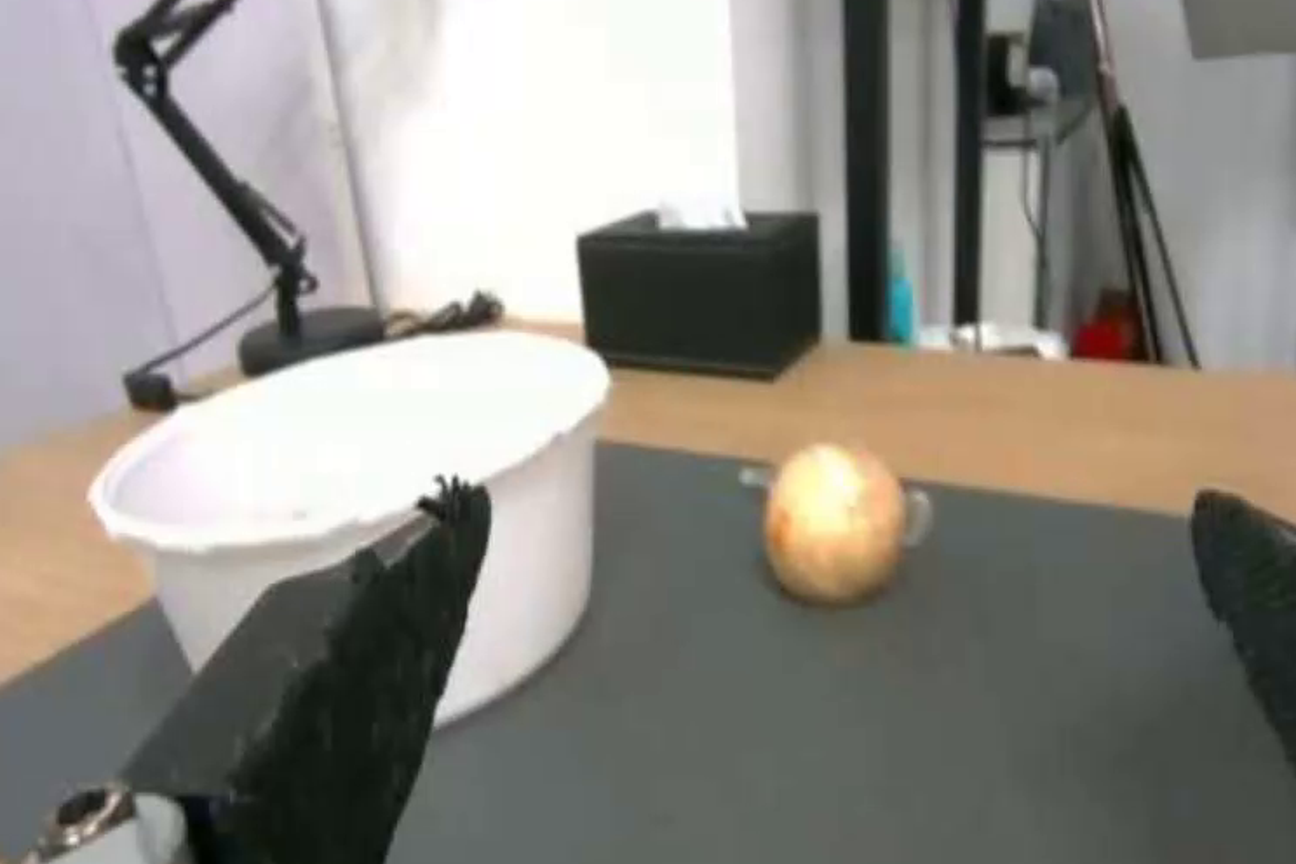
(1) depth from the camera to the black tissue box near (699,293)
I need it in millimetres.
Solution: About 751 millimetres.
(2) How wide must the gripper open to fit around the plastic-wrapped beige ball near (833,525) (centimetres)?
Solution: 7.7 centimetres, roughly.
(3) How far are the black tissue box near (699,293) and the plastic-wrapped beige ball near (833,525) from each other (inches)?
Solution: Around 14.5 inches, point to point.
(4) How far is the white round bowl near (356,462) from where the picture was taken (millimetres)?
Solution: I'd estimate 502 millimetres.
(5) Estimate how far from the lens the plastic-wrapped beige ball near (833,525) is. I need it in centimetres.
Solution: It's roughly 42.9 centimetres from the lens.
